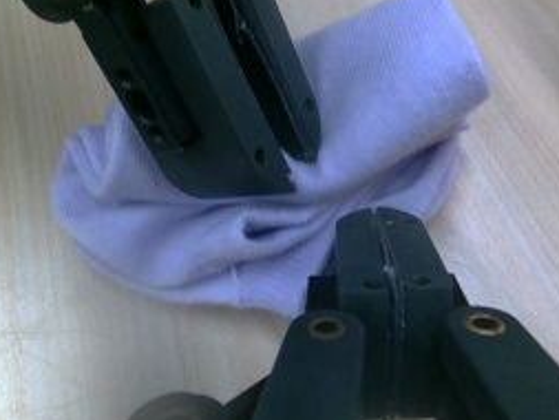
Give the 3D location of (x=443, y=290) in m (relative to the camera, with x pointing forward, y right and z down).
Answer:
(0.062, 0.022, 0.011)

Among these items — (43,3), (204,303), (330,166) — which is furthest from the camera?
(204,303)

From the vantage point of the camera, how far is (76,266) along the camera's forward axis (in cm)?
12.8

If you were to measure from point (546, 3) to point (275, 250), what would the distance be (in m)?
0.118

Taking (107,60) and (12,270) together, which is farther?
(12,270)

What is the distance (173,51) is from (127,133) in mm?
27

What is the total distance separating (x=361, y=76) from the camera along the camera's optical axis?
0.094 meters

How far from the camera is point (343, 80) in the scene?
0.097 m

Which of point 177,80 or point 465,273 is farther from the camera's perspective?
point 465,273

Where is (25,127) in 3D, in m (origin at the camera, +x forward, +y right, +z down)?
(0.153, -0.075, -0.025)

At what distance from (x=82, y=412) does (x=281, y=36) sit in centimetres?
9.1

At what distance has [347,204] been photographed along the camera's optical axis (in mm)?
98

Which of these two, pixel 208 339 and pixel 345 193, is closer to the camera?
pixel 345 193

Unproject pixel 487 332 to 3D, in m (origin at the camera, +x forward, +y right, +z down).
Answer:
(0.059, 0.027, 0.016)

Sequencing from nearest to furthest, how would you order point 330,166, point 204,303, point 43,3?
point 43,3 < point 330,166 < point 204,303

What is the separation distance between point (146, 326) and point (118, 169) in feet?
0.128

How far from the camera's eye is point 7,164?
147mm

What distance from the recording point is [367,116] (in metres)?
0.092

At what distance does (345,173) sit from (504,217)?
4.6 centimetres

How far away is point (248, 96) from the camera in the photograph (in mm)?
83

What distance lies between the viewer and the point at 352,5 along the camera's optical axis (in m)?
0.154

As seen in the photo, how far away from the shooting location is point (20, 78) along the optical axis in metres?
0.163
